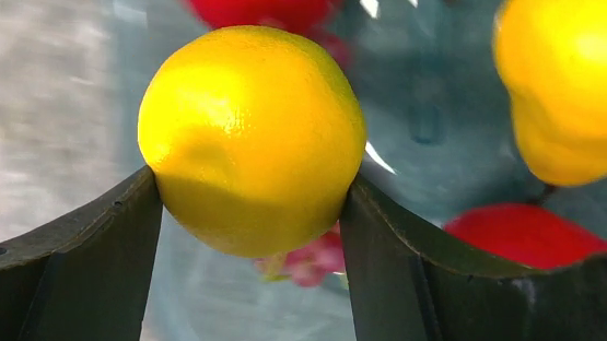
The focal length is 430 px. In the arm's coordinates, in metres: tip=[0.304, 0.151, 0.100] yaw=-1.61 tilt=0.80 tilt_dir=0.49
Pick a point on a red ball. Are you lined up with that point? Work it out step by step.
Red ball: at (527, 235)
Spot straight below the gripper: (250, 177)
Gap right in the image ≈ 0.087 m
Gap up in the image ≈ -0.014 m
Image right, in the arm's axes = (cos(yaw), sin(yaw)) = (cos(-1.61), sin(-1.61)) = (-0.039, -0.999)
Image up, in the arm's axes = (-sin(yaw), cos(yaw)) = (0.999, -0.039)
Move = gap right × image right + gap up × image up = 0.087 × (-0.039, -0.999) + (-0.014) × (0.999, -0.039) = (-0.017, -0.086) m
Target = tip + move = (0.304, 0.151) + (-0.017, -0.086) = (0.287, 0.065) m
Length of the move = √((-0.017)² + (-0.086)²) = 0.088 m
Lined up (within 0.02 m)? 0.088 ≥ 0.02, so no
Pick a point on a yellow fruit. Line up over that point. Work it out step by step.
Yellow fruit: at (253, 129)
Spot straight below the gripper: (250, 177)
Gap right in the image ≈ 0.015 m
Gap up in the image ≈ 0.024 m
Image right, in the arm's axes = (cos(yaw), sin(yaw)) = (cos(-1.61), sin(-1.61)) = (-0.039, -0.999)
Image up, in the arm's axes = (-sin(yaw), cos(yaw)) = (0.999, -0.039)
Move = gap right × image right + gap up × image up = 0.015 × (-0.039, -0.999) + 0.024 × (0.999, -0.039) = (0.023, -0.016) m
Target = tip + move = (0.304, 0.151) + (0.023, -0.016) = (0.327, 0.135) m
Length of the move = √(0.023² + (-0.016)²) = 0.028 m
Lined up to begin with (within 0.02 m)? 0.028 ≥ 0.02, so no
